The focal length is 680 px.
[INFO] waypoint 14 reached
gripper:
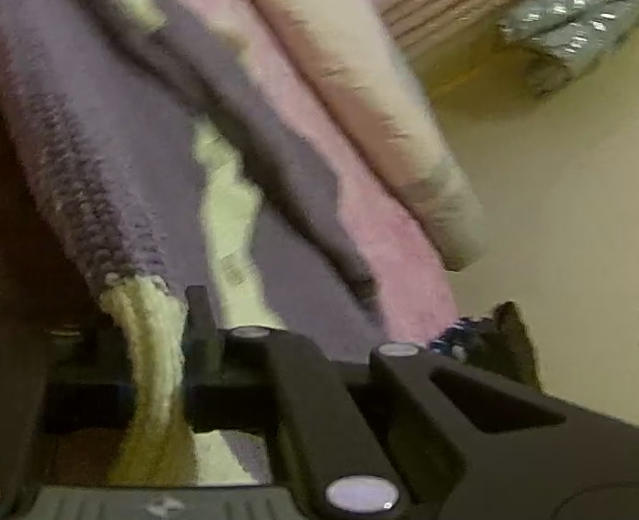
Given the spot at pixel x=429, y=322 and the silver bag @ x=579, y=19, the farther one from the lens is the silver bag @ x=579, y=19.
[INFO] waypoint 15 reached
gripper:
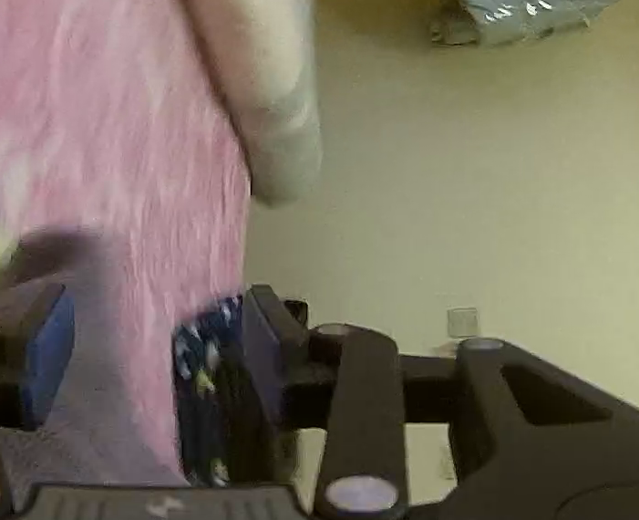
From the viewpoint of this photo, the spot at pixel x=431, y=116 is 2.20 metres away.
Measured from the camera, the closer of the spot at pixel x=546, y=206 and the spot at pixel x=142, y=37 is the spot at pixel x=142, y=37.
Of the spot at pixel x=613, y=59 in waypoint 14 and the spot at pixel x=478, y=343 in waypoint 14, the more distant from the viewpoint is the spot at pixel x=613, y=59 in waypoint 14.
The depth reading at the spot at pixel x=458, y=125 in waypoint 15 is 2.18 metres.
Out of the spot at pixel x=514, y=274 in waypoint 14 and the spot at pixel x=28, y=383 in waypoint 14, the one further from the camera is the spot at pixel x=514, y=274 in waypoint 14.
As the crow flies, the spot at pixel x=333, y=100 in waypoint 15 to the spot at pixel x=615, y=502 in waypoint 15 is 2.25 metres.
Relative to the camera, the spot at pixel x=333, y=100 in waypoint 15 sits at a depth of 2.24 metres.
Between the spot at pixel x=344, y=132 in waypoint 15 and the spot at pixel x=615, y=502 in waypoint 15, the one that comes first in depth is the spot at pixel x=615, y=502 in waypoint 15.
